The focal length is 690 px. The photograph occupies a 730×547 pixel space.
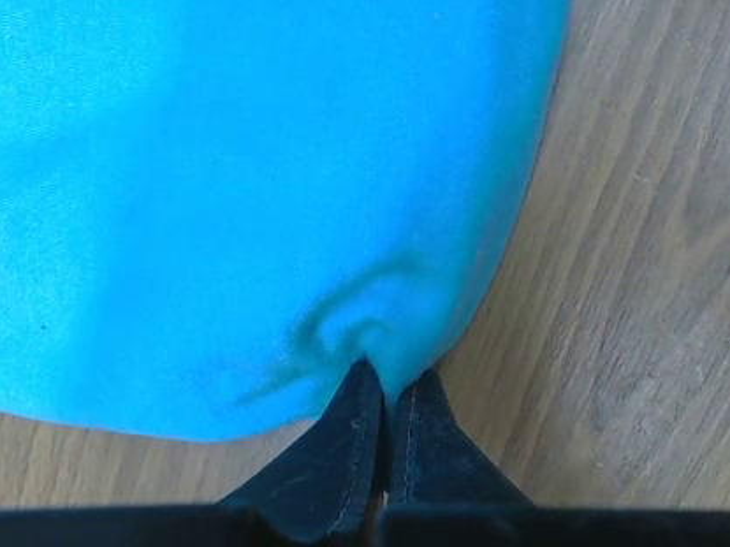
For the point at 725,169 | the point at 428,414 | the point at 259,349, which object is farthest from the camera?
the point at 259,349

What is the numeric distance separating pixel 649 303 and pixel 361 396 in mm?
65

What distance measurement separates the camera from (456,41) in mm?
136

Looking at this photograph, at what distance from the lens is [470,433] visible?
15.1 cm

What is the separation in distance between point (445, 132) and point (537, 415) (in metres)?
0.064

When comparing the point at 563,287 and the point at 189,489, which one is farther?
the point at 189,489

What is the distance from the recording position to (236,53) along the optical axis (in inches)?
5.78

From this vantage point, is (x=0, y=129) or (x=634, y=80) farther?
(x=0, y=129)

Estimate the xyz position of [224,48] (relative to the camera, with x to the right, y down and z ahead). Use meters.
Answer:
(-0.029, -0.046, 0.147)

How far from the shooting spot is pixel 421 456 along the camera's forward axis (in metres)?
0.091

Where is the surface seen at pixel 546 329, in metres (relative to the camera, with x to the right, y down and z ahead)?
(0.039, 0.012, 0.144)

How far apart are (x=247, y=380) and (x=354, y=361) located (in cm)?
2.7

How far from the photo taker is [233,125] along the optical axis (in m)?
0.150

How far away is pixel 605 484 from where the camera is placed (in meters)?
0.146

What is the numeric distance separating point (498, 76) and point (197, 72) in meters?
0.063

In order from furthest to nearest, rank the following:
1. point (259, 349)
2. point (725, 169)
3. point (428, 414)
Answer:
1. point (259, 349)
2. point (725, 169)
3. point (428, 414)

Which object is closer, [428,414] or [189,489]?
[428,414]

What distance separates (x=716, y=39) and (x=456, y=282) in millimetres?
69

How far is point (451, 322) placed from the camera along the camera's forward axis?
5.74 inches

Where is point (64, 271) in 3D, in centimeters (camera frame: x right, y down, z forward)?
(-6.9, 0.0, 16.5)

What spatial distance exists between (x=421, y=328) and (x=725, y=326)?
0.207 feet

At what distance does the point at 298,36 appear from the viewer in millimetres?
143

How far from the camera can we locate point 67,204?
0.161 meters
